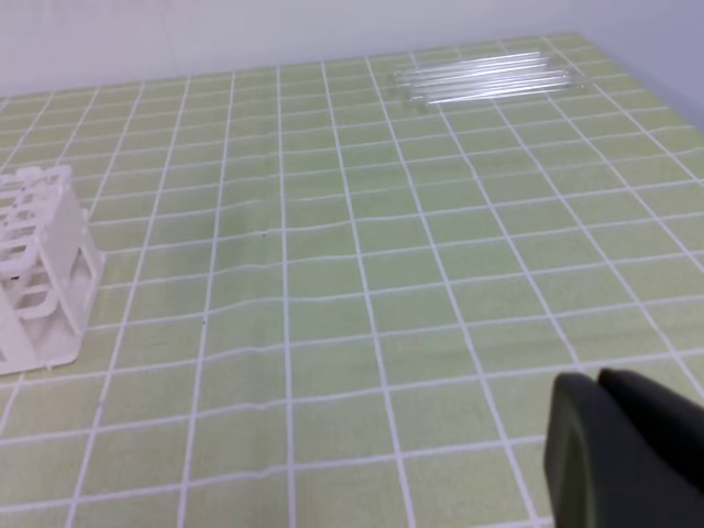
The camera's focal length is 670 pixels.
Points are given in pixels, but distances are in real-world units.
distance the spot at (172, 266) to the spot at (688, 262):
312 millimetres
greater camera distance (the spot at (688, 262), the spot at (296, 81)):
The spot at (296, 81)
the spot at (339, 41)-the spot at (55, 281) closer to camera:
The spot at (55, 281)
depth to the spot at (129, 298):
406 millimetres
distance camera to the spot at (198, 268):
426 millimetres
